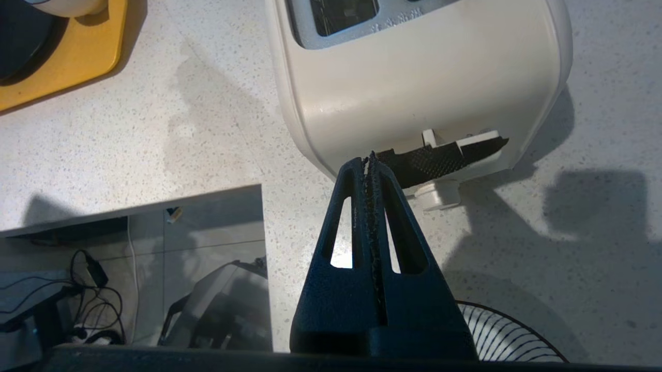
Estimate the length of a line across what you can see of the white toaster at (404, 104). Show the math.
True size ≈ 12.3 cm
Opposite edges: (281, 104), (552, 104)
Apparent size = 552 - 281 = 271 px
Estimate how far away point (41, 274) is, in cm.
149.4
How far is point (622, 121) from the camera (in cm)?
25.6
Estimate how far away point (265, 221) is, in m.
0.333
